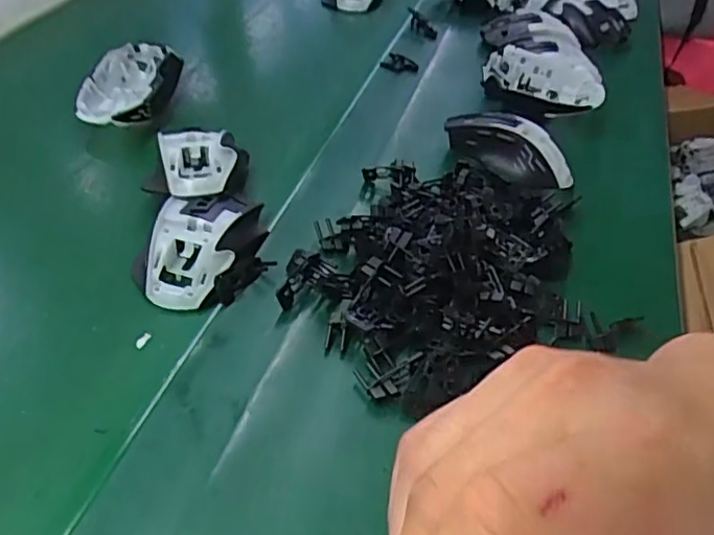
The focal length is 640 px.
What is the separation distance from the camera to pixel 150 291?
16.77 inches

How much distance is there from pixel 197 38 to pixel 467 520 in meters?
1.187

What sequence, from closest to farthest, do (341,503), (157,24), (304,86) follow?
(341,503) < (304,86) < (157,24)

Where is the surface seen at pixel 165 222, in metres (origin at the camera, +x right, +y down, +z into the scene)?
(-0.130, -0.031, 0.438)

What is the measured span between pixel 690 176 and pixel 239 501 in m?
1.109

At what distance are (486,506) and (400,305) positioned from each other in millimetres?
282

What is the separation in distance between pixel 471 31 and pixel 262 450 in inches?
21.10

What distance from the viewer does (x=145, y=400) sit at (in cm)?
37.3

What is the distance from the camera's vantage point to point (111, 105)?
55.8 cm

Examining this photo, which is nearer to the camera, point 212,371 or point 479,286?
point 212,371

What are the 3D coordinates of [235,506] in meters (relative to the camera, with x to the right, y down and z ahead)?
(-0.061, 0.120, 0.324)

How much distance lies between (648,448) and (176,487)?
24.8 centimetres

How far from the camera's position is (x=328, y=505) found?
0.334 metres

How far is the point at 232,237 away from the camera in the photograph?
0.443 m

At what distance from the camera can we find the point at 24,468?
0.337m

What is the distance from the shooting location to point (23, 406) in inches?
14.32

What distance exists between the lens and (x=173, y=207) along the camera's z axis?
1.463 feet

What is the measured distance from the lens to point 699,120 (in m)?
1.202

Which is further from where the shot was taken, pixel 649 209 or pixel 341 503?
pixel 649 209

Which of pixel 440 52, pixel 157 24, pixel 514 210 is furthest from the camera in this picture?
pixel 157 24

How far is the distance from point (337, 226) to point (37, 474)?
9.48 inches

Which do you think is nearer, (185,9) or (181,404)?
(181,404)

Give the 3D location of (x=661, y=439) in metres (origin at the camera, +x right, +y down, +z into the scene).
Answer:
(0.076, 0.043, 0.161)
